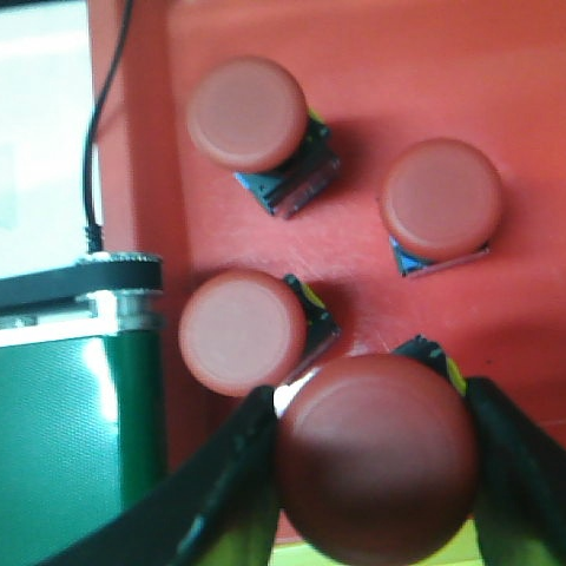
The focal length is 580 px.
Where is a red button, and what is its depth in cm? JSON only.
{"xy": [248, 109], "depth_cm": 18.6}
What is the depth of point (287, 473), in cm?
8.2
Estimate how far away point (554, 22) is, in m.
0.266
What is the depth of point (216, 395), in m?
0.248
